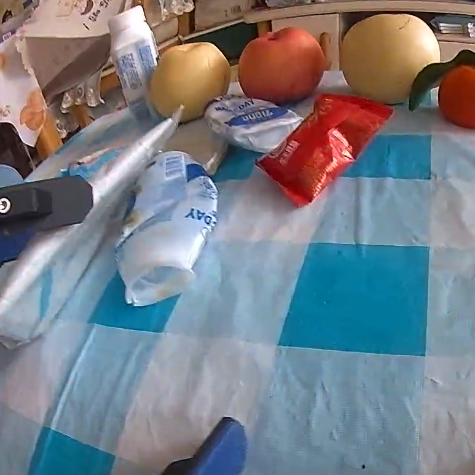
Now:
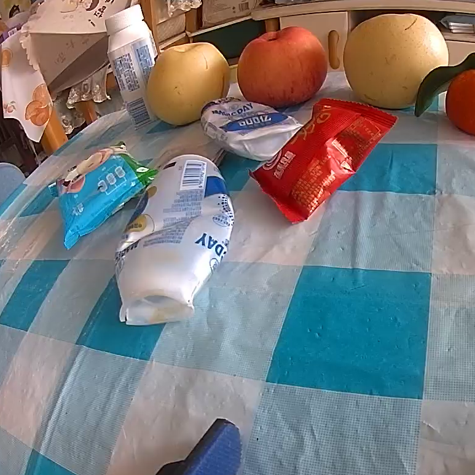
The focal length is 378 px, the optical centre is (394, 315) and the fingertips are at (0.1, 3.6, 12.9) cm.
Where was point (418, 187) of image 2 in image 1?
[414, 173]
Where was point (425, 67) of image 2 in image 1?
[418, 63]
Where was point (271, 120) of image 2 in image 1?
[273, 114]
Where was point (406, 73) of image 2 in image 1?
[400, 69]
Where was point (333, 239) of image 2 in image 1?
[337, 219]
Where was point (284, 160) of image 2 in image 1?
[289, 148]
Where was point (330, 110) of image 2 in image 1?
[331, 103]
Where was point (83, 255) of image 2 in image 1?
[93, 244]
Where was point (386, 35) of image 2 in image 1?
[380, 34]
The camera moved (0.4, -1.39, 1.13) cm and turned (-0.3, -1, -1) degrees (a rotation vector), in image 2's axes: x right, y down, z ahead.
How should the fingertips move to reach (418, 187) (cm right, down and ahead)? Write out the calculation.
Match in image 1: (414, 173)
Lens distortion: too large to triangulate
Depth by eye: about 19.3 cm
Right of the camera: about 1.3 cm
Down from the camera: about -6.8 cm
From the fingertips = (right, down, depth) - fingertips = (1.3, -6.8, 19.3) - (0.1, 3.6, 12.9) = (1.2, -10.4, 6.4) cm
Would the fingertips close on that exact spot? no
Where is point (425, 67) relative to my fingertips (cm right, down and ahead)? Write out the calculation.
Match in image 1: (418, 63)
Lens distortion: too large to triangulate
Depth by eye: about 22.4 cm
Right of the camera: about 2.2 cm
Down from the camera: about -17.5 cm
From the fingertips = (right, down, depth) - fingertips = (2.2, -17.5, 22.4) - (0.1, 3.6, 12.9) = (2.1, -21.1, 9.5) cm
Would the fingertips close on that exact spot? no
